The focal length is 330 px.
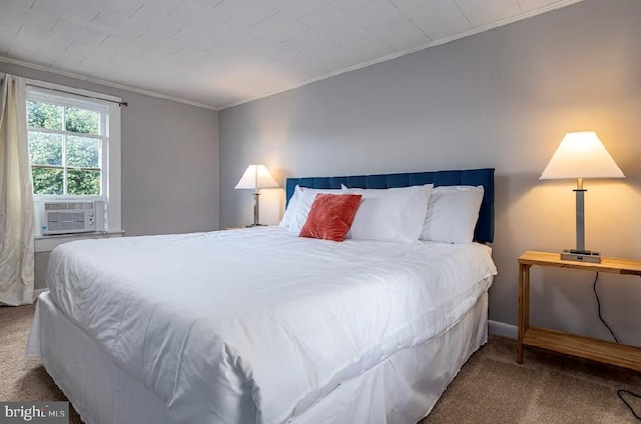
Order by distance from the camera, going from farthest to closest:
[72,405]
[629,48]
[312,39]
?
[312,39] → [629,48] → [72,405]

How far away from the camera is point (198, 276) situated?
1.28 m

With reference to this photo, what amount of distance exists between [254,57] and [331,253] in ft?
7.23

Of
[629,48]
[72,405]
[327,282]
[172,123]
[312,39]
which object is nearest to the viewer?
[327,282]

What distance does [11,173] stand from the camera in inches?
125

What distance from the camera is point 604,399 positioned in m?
1.71

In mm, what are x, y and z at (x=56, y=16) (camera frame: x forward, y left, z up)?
(2451, 1956, 1451)

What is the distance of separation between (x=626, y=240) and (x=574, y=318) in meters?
0.60

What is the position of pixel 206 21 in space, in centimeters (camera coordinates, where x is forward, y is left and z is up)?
(251, 86, 145)

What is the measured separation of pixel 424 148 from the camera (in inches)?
114

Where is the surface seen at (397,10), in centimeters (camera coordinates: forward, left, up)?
(234, -54, 143)

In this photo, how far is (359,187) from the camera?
10.5ft

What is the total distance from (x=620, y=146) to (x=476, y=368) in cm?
166

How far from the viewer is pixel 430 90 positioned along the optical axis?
2854mm

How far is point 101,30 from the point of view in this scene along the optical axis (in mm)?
2643

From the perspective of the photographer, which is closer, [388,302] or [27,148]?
[388,302]

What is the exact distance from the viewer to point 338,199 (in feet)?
8.82

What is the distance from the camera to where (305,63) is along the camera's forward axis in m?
3.27

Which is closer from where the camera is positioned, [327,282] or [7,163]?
[327,282]

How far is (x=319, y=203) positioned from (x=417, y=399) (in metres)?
1.62

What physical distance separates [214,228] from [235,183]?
0.79m

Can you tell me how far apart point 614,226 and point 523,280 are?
69 centimetres

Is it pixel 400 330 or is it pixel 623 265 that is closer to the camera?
pixel 400 330
